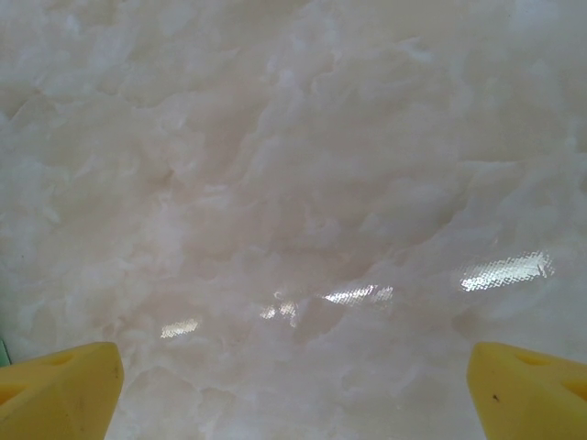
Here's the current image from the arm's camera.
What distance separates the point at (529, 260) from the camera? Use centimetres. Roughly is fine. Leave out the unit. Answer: 15
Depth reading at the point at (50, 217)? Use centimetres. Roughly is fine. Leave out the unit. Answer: 22
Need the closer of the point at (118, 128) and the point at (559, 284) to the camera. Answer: point at (559, 284)
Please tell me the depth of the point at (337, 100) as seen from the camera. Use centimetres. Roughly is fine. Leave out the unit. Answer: 18
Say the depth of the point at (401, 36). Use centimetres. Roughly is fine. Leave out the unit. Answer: 18
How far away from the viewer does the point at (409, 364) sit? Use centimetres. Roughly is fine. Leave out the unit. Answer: 15
